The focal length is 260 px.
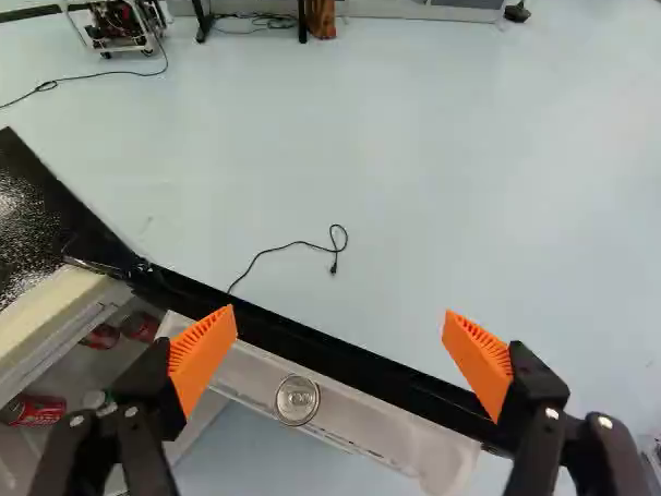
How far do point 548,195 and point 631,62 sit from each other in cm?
293.8

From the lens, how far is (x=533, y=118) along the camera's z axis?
1972 mm

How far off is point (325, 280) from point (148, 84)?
81.57 inches

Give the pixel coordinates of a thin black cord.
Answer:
(304, 244)

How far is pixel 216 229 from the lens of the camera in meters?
1.342

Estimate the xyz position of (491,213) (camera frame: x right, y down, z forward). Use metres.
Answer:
(0.909, -0.194, 1.438)

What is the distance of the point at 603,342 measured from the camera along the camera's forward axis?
1.069 metres

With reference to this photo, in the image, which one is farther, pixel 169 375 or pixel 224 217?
pixel 224 217

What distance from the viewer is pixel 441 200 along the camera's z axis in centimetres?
148.3

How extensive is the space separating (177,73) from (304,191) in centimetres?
160.1

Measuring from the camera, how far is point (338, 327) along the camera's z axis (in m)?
1.099

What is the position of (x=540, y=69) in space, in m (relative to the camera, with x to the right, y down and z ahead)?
(2.008, -1.712, 2.416)

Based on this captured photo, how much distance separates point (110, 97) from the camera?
1.907 metres

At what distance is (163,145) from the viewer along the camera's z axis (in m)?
1.662

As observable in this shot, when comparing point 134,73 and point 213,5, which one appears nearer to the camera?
point 134,73

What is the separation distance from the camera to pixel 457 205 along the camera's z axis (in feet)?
4.803

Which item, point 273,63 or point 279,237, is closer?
point 279,237

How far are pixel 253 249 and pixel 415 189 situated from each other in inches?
38.08
